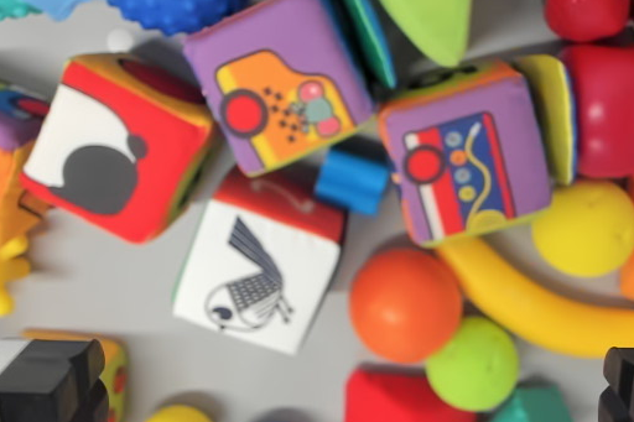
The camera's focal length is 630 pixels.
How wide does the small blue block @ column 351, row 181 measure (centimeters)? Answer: 4.1cm
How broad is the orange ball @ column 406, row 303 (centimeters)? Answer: 7.0cm
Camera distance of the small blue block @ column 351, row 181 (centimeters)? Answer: 38.5cm
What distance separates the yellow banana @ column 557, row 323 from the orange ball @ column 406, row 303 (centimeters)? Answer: 10.6cm
